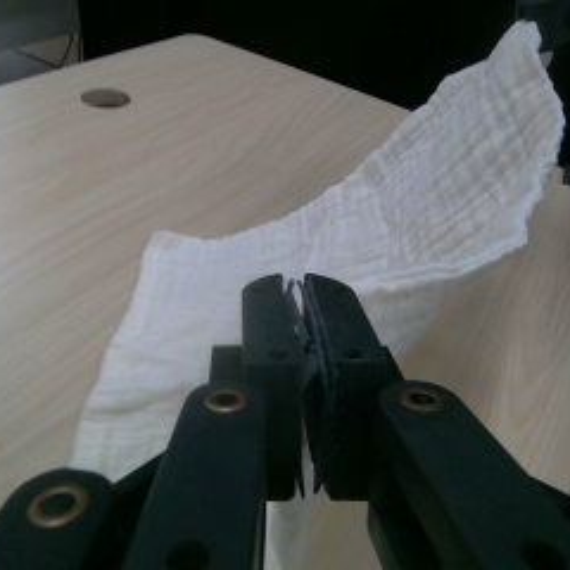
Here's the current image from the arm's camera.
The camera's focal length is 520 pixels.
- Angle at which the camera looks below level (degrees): 41
